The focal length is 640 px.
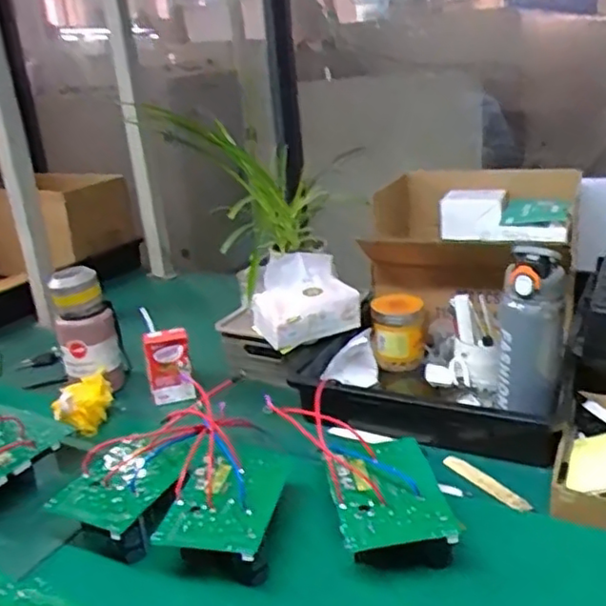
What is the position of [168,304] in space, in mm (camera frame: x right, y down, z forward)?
(-305, 3, 1453)

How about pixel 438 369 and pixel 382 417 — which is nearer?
pixel 382 417

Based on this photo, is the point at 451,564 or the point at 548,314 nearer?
the point at 451,564

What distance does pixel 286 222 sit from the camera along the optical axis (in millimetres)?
1107

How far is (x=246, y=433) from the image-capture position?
0.874 m

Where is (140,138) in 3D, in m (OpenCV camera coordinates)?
(-0.361, -0.365, 1.429)

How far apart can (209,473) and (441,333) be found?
0.516 meters

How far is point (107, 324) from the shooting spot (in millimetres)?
1138

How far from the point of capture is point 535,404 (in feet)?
2.809

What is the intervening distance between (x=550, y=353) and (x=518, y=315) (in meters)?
0.079

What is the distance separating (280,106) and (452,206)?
45.5 cm

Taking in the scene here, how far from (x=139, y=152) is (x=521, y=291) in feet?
3.374

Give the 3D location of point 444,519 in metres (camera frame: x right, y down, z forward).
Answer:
(0.141, 0.216, 0.640)

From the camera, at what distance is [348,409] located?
2.810 ft

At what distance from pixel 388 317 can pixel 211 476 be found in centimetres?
42.6

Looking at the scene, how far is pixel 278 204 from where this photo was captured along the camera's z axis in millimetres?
1061

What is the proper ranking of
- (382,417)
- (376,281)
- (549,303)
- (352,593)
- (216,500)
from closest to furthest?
(352,593)
(216,500)
(549,303)
(382,417)
(376,281)

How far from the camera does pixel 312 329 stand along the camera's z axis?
99.3 centimetres

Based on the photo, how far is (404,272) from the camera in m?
1.163

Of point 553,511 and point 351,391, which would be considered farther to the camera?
point 351,391

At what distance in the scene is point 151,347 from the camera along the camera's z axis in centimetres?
104.7

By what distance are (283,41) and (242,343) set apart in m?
0.659

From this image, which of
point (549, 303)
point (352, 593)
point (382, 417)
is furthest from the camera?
point (382, 417)
